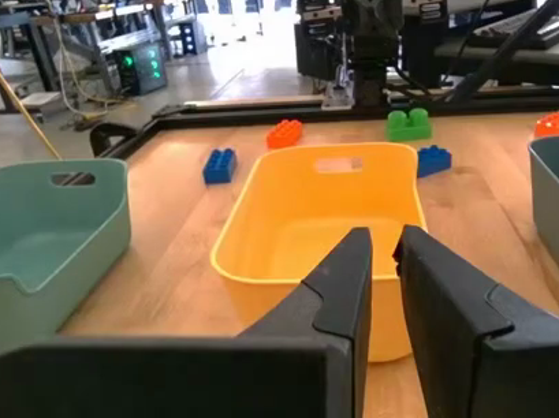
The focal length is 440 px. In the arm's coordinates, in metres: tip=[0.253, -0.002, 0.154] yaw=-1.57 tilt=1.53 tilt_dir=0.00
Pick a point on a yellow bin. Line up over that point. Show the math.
Yellow bin: at (320, 190)
Where the gripper would land: below the picture
Offset right in the picture ≈ -0.043 m
Offset up in the picture ≈ 0.300 m
Picture right, in the arm's axes = (cos(yaw), sin(yaw)) = (cos(-1.57), sin(-1.57)) = (0.001, -1.000)
Picture up, in the arm's axes = (-sin(yaw), cos(yaw)) = (1.000, 0.001)
Move = offset right · picture right + offset up · picture up = -0.043 · (0.001, -1.000) + 0.300 · (1.000, 0.001) = (0.300, 0.043) m
Target = tip + move = (0.253, -0.002) + (0.300, 0.043) = (0.553, 0.041) m
Length of the move = √(0.300² + 0.043²) = 0.303 m
Lined up to begin with (within 0.02 m)? 0.303 ≥ 0.02, so no
